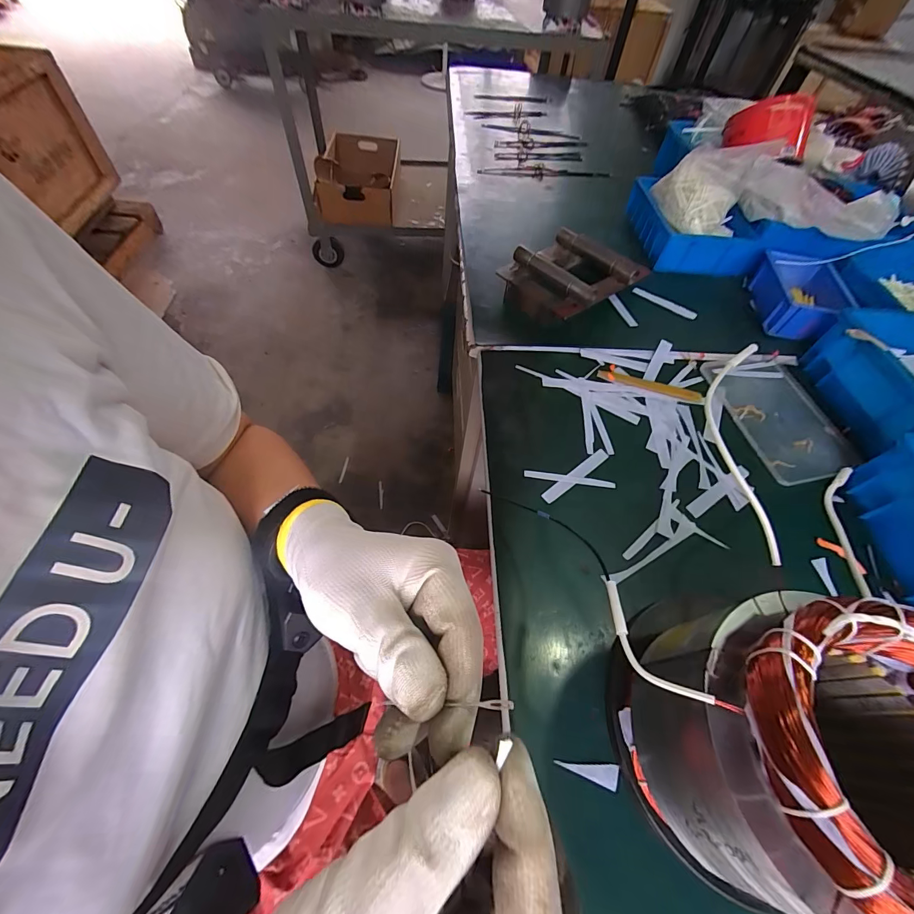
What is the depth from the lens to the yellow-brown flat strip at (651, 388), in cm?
49.8
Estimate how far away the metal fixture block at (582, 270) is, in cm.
57.0
